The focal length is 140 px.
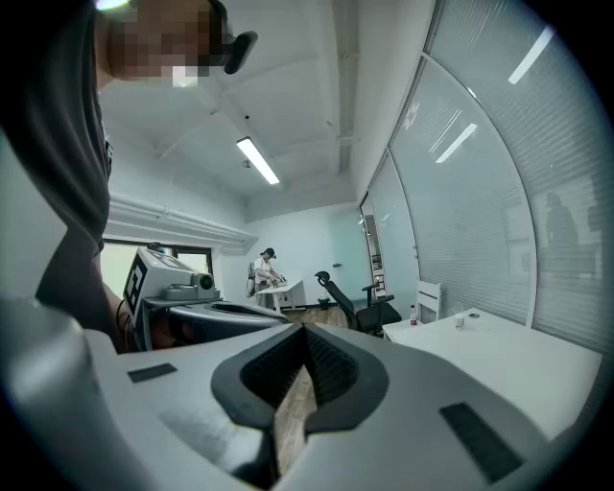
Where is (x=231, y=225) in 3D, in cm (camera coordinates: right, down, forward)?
(-186.1, -56.5, 331.9)

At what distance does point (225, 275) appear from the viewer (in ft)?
9.879

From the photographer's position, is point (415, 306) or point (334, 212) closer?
point (415, 306)

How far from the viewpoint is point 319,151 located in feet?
9.134

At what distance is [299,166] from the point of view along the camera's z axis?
321.9 centimetres

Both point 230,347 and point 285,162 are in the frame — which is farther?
point 285,162

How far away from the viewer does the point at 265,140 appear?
7.414ft

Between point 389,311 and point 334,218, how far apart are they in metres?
2.455

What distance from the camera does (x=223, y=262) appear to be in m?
2.997

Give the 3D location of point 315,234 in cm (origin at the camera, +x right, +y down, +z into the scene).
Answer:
(19.4, -34.4, 348.2)

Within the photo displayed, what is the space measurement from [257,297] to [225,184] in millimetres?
2814

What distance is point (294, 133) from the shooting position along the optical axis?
223.6 centimetres

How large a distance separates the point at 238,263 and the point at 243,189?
1.974m

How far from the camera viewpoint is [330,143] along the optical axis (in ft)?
8.020

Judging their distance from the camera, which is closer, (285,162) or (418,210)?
(418,210)

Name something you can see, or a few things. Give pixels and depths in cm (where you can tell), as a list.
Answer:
- white table (498, 355)
- person (267, 268): 260.7 cm
- black office chair (350, 297)

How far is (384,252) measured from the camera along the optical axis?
6.950 ft

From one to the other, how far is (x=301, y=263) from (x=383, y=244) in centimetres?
194.0
